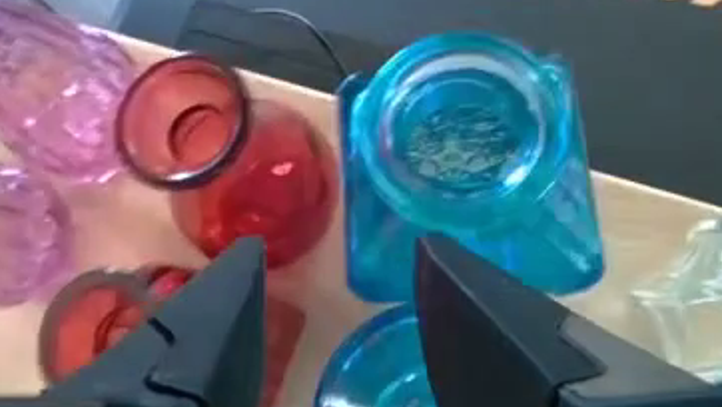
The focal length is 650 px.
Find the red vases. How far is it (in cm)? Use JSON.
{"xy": [226, 160], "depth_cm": 18.4}
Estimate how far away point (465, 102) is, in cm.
15.2
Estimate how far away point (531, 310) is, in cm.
7.5
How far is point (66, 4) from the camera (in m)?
1.668
